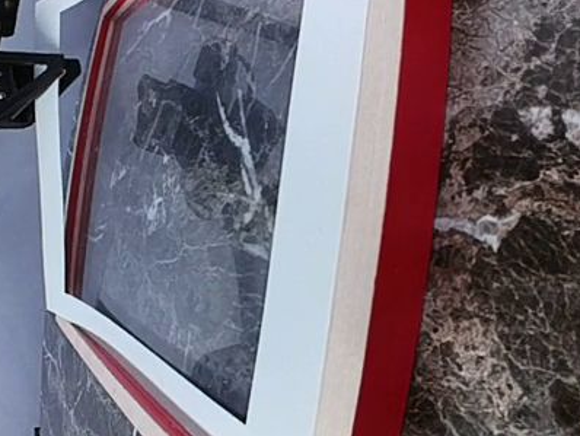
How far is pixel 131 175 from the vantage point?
0.362m

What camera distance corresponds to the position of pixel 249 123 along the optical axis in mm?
225

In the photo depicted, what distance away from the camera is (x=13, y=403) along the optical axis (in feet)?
2.230

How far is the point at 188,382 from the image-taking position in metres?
0.243

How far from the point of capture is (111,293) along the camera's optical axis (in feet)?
1.210

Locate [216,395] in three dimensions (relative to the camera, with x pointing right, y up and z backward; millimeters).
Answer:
(-34, -82, -219)

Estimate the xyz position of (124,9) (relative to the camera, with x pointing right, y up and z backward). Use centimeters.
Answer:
(-15.9, 20.2, -43.6)

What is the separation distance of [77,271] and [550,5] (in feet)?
1.426

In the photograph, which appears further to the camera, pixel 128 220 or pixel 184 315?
pixel 128 220

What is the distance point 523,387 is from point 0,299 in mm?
734

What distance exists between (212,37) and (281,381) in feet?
0.659

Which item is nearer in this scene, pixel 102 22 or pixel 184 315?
pixel 184 315

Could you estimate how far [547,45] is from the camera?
0.363 ft

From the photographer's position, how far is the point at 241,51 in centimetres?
24.2

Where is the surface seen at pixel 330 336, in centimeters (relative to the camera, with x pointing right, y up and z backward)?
(1.1, -3.2, -13.3)

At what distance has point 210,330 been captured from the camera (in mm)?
231

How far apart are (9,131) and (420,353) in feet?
2.214

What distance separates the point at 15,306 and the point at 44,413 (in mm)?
164

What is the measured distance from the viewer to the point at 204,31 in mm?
288

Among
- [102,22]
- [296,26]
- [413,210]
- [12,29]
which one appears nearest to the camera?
[413,210]

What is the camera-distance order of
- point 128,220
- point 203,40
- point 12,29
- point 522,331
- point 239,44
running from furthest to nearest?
point 12,29, point 128,220, point 203,40, point 239,44, point 522,331

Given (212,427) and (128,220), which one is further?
(128,220)

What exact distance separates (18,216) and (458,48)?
2.230ft
